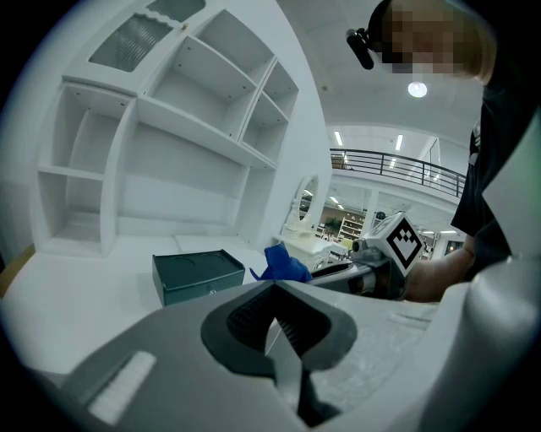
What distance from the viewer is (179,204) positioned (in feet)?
1.972

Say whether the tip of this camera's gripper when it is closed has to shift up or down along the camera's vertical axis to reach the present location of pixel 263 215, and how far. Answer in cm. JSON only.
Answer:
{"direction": "up", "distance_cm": 6.5}

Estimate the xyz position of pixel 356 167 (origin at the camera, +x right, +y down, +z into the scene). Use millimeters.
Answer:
(2790, -1666, 3641)

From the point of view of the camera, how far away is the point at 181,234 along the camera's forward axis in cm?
60.1

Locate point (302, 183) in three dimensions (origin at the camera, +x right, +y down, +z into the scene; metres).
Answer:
(0.356, -0.404, 1.466)

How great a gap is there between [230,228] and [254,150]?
1.762ft

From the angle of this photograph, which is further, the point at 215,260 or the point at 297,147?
the point at 297,147

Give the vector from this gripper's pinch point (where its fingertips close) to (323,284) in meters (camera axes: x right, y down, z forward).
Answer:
(0.058, 0.034, 0.038)

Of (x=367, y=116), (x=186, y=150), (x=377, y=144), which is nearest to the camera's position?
(x=186, y=150)

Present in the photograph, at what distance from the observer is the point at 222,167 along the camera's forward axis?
2.400 feet

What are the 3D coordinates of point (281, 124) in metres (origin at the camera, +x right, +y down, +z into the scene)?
(0.057, -0.599, 0.713)

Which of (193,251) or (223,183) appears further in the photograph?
(223,183)

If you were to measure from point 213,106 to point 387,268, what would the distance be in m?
0.933

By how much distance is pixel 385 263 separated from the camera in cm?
13.1

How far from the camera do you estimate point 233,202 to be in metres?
0.870

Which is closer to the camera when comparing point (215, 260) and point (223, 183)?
point (215, 260)

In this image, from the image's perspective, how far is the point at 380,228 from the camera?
6.46 inches

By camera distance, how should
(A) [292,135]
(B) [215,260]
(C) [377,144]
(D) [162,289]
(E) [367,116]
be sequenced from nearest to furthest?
(D) [162,289] < (B) [215,260] < (A) [292,135] < (E) [367,116] < (C) [377,144]

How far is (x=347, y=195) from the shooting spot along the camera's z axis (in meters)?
4.254

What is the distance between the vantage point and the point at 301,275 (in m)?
0.163

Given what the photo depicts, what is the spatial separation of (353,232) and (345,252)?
1274 millimetres

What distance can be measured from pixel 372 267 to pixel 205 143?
0.749 meters

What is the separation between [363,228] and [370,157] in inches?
90.23

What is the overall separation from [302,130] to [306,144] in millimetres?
181

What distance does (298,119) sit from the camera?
1.102 metres

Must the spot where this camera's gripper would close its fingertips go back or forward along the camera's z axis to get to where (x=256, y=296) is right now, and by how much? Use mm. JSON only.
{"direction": "back", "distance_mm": 28}

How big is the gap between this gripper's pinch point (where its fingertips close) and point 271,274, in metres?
0.055
